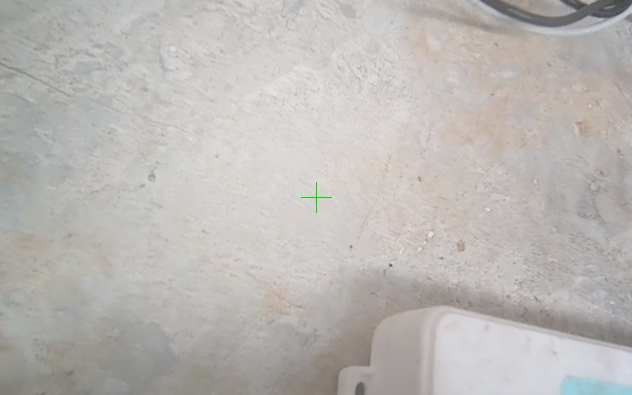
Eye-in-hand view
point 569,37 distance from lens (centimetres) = 23.0
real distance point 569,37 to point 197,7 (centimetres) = 16.1
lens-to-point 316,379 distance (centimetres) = 14.1
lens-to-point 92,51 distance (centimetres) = 14.3
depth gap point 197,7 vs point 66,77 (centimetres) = 2.1
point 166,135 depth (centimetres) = 14.4
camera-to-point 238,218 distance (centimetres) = 14.5
